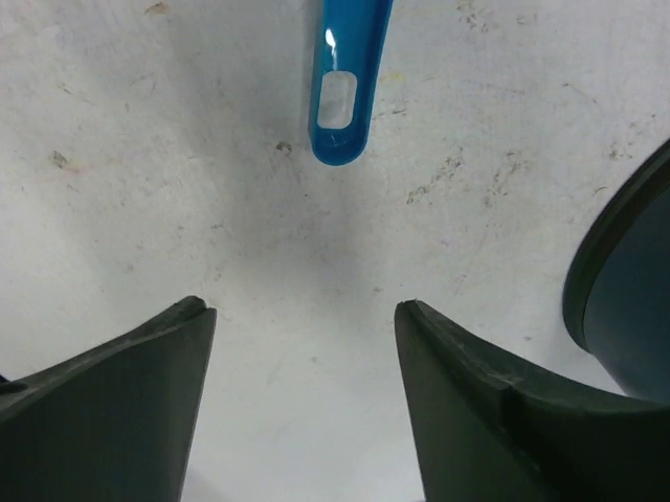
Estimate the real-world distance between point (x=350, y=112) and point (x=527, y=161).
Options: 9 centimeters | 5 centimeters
9 centimeters
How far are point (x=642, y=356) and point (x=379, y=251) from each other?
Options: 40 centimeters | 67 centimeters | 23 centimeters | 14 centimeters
14 centimeters
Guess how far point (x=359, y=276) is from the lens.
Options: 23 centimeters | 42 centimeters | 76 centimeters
23 centimeters
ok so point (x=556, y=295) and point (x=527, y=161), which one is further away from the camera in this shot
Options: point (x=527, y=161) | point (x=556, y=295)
point (x=556, y=295)
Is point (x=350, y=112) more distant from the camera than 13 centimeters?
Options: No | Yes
Yes
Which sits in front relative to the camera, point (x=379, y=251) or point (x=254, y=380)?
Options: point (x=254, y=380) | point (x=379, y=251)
point (x=379, y=251)
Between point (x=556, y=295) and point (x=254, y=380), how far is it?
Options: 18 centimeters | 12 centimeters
18 centimeters
